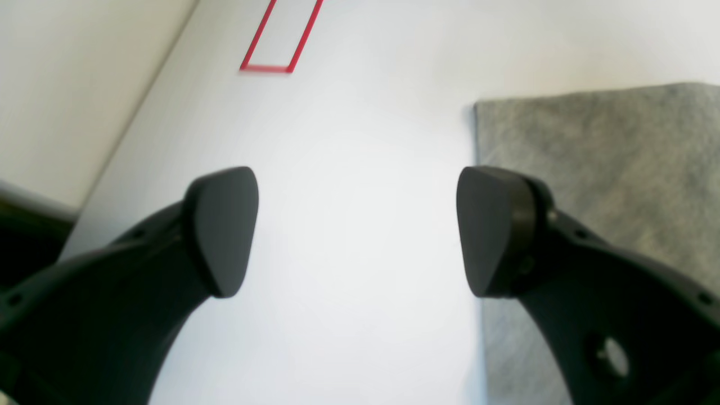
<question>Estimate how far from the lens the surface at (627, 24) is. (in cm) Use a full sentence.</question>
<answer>In camera coordinates, the surface at (627, 24) has a depth of 26.0 centimetres.</answer>
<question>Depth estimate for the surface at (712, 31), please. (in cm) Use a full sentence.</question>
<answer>The surface at (712, 31) is at a depth of 23.6 centimetres.</answer>
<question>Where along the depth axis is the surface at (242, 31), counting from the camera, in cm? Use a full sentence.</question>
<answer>By my estimate, the surface at (242, 31) is 44.5 centimetres from the camera.</answer>
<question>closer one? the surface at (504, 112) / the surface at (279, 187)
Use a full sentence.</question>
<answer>Of the surface at (504, 112) and the surface at (279, 187), nearest the camera position is the surface at (504, 112).</answer>
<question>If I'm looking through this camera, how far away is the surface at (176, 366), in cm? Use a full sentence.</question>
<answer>From the viewpoint of this photo, the surface at (176, 366) is 29.6 centimetres away.</answer>
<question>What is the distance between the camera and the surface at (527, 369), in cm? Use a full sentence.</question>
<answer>The distance between the lens and the surface at (527, 369) is 20.2 centimetres.</answer>
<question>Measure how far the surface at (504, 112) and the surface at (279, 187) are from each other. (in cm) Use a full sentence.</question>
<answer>As the crow flies, the surface at (504, 112) to the surface at (279, 187) is 22.9 centimetres.</answer>
